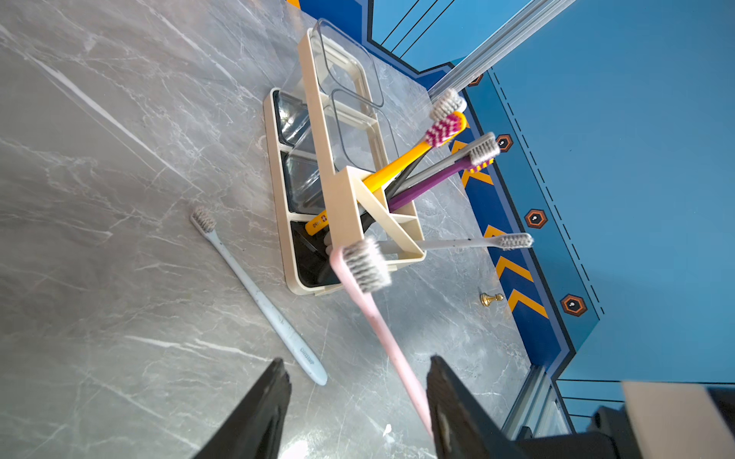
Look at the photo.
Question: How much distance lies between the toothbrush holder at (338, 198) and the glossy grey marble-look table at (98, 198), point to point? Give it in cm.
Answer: 16.7 centimetres

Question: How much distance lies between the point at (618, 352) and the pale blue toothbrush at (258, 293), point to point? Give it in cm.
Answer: 72.8 centimetres

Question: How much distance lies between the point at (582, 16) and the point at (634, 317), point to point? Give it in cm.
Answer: 60.2 centimetres

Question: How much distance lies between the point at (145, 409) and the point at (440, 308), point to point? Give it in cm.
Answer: 36.8 centimetres

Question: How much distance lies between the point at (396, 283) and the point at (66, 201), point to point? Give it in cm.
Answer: 32.6 centimetres

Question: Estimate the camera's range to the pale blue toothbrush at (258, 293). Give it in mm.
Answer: 225 millimetres

